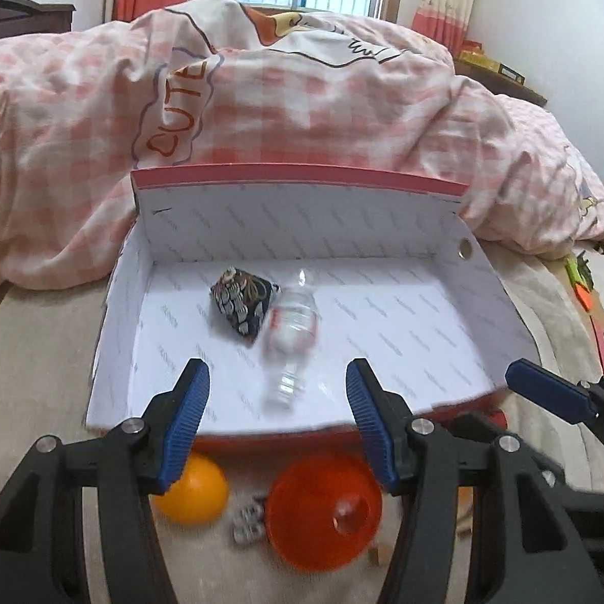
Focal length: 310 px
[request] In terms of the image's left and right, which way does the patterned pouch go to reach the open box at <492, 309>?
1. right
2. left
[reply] 1.
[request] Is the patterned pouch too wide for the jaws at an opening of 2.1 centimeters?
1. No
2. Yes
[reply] 2.
